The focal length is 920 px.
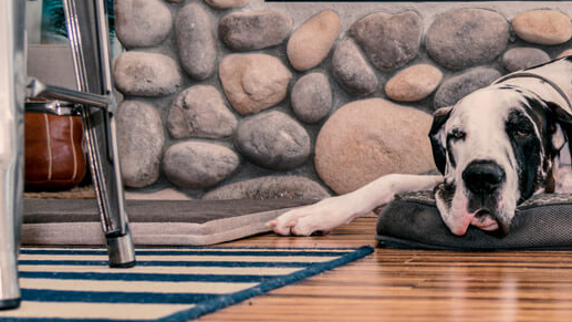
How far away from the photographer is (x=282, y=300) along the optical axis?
1.02 m

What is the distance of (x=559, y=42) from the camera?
8.59 feet

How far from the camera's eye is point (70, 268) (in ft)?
4.25

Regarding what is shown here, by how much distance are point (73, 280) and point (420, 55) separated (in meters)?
1.79

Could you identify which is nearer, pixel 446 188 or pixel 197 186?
pixel 446 188

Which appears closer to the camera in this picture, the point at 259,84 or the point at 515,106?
the point at 515,106

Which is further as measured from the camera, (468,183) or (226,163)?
(226,163)

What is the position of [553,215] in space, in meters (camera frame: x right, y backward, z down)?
(0.47, -1.60, 0.10)

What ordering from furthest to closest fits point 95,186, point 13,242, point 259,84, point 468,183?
point 259,84 → point 468,183 → point 95,186 → point 13,242

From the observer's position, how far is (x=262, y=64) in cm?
280

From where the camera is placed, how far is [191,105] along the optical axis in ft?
9.35

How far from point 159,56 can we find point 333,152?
631 millimetres

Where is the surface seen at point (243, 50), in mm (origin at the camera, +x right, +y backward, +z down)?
(-130, -2845, -343)

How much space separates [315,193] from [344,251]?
1244 millimetres

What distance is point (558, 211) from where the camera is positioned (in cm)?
160

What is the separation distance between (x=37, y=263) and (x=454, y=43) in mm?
1630

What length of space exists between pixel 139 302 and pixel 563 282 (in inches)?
22.0

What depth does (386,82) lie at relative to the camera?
274cm

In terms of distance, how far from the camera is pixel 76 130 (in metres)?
3.83

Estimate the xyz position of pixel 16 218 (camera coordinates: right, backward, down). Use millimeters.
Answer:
(-254, -888, 54)

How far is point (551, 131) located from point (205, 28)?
1.37m

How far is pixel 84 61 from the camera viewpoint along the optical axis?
1249 millimetres

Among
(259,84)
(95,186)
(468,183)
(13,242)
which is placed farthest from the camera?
(259,84)
